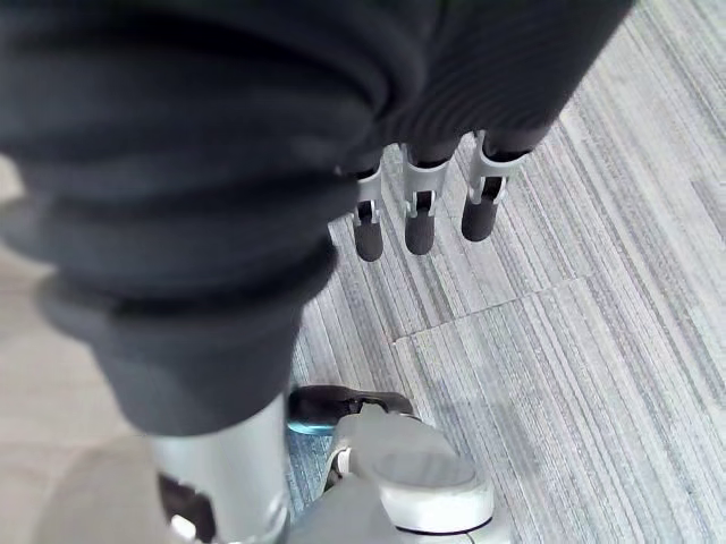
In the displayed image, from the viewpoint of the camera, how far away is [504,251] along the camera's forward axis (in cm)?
52.3

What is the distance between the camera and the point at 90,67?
44mm

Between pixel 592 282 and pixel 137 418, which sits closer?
pixel 137 418

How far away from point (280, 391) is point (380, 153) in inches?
3.84

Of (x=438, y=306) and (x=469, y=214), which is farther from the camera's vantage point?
(x=438, y=306)

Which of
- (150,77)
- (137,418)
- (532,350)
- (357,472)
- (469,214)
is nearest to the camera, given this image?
(150,77)

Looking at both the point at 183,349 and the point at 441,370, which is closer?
the point at 183,349

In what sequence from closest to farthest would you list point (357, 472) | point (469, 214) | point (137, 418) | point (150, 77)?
point (150, 77) < point (137, 418) < point (469, 214) < point (357, 472)

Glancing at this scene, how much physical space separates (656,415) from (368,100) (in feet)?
2.008

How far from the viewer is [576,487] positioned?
0.469 metres

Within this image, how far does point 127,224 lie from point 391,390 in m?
0.490

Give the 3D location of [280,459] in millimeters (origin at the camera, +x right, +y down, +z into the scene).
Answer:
(-18, 47, 98)

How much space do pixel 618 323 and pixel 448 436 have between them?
28.1 centimetres

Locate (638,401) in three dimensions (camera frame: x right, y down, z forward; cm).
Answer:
(38.9, 15.0, 47.7)

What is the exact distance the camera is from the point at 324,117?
58 millimetres

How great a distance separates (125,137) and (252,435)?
0.211 feet

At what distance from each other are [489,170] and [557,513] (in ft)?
1.711

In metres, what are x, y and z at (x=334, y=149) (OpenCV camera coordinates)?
(-0.002, -0.025, 0.064)

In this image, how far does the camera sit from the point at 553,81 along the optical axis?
7.2 centimetres

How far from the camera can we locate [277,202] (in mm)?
61

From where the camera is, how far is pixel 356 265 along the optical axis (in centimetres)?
54.3

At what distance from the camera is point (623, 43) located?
554 mm

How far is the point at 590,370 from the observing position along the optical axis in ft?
1.599
